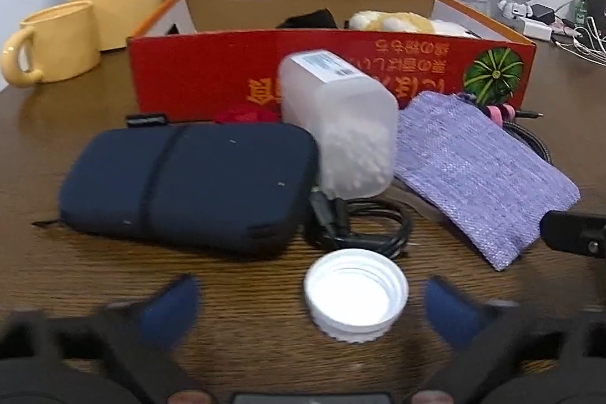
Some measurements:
which direction does the purple woven pouch need to be dragged to reach the white bottle cap at (356, 292), right or left?

left

In the photo, does the translucent white container at (344, 106) lie right or left of the purple woven pouch?

left

Is the white bottle cap at (356, 292) supposed to come closer to the camera or go farther from the camera to get to the purple woven pouch?

farther

From what you can see on screen, is the white bottle cap at (356, 292) up or down from the purple woven pouch?

down

